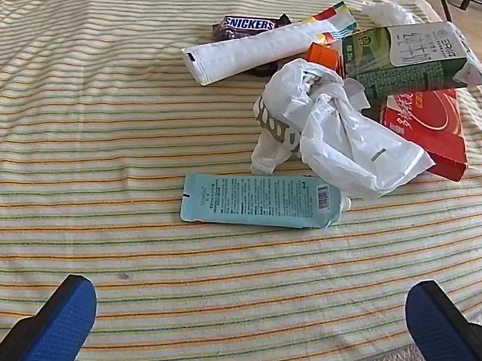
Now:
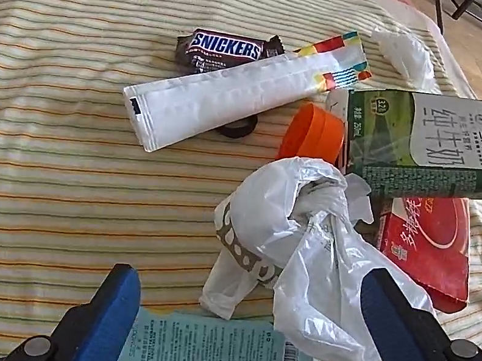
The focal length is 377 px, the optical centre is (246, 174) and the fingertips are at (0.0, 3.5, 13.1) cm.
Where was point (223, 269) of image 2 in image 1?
[264, 144]
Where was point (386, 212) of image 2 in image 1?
[383, 108]
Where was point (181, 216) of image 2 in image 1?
[232, 123]
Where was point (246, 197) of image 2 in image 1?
[271, 85]
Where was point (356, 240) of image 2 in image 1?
[355, 113]
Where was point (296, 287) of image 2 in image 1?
[313, 133]
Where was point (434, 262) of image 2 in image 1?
[429, 138]
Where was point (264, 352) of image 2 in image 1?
[302, 197]
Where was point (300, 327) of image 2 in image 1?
[319, 152]
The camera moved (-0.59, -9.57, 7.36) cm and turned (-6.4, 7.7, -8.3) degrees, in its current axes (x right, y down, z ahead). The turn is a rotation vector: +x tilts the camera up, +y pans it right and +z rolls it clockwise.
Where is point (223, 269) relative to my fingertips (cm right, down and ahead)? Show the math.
In image 1: (264, 144)
Lens distortion: small
Without the rotation = (264, 144) rotated by (6.4, -7.7, 8.3) degrees = (221, 100)
Shift in y = 100 − 269 = -169 px
Pixels from centre = 100 − 174 = -74 px
Depth = (focal length × move down − pixels from centre × move ahead) ÷ shift = (377 × (-9.57) − (-74) × 7.36) ÷ (-169) = (-3607.89 − (-544.64)) ÷ (-169) = -3063.25 ÷ (-169) = 18.1 cm
Right of the camera = (x − centre x) × depth ÷ focal length = (223 − 246) × 18.1 ÷ 377 = -1.1 cm
Down from the camera = (y − centre y) × depth ÷ focal length = (269 − 174) × 18.1 ÷ 377 = 4.6 cm
From the fingertips = (right, down, depth) − fingertips = (-1.1, 4.6, 18.1) − (0.0, 3.5, 13.1) = (-1.1, 1.1, 5.0) cm
Is that point where the fingertips would close? no
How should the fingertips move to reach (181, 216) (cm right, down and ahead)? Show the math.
In image 1: (232, 123)
Lens distortion: small
Without the rotation = (232, 123) rotated by (6.4, -7.7, 8.3) degrees = (191, 73)
Shift in y = 73 − 216 = -143 px
Pixels from centre = 73 − 174 = -101 px
Depth = (focal length × move down − pixels from centre × move ahead) ÷ shift = (377 × (-9.57) − (-101) × 7.36) ÷ (-143) = (-3607.89 − (-743.36)) ÷ (-143) = -2864.53 ÷ (-143) = 20.0 cm
Right of the camera = (x − centre x) × depth ÷ focal length = (181 − 246) × 20.0 ÷ 377 = -3.4 cm
Down from the camera = (y − centre y) × depth ÷ focal length = (216 − 174) × 20.0 ÷ 377 = 2.2 cm
From the fingertips = (right, down, depth) − fingertips = (-3.4, 2.2, 20.0) − (0.0, 3.5, 13.1) = (-3.4, -1.3, 6.9) cm
Is that point where the fingertips would close? no
